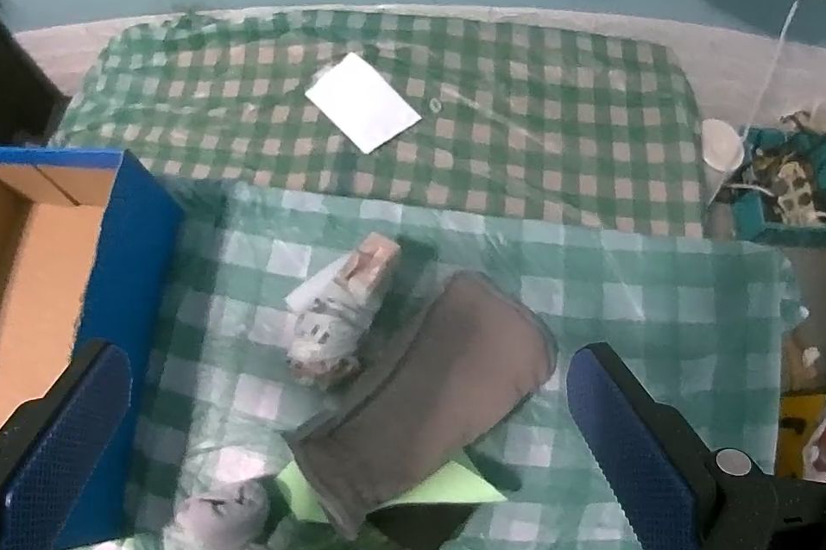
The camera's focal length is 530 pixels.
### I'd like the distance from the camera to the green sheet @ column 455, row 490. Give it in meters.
0.303 meters

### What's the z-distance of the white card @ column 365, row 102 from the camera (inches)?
34.7 inches

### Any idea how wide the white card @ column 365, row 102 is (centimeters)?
11.8 centimeters

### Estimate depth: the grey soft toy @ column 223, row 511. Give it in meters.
0.312 meters

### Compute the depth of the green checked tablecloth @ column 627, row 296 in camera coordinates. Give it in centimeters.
37.8 centimeters

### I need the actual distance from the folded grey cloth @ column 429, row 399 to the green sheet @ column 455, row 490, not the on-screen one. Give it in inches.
2.5 inches

